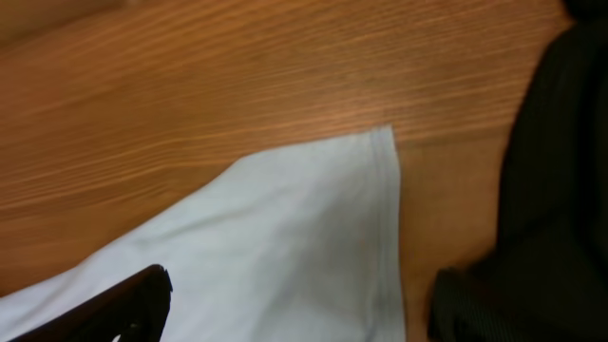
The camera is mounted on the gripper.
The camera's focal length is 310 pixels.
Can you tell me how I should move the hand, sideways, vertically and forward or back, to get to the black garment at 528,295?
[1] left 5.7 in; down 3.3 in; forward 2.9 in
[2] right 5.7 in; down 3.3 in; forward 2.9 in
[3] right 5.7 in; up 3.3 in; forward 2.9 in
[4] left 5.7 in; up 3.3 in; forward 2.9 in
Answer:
2
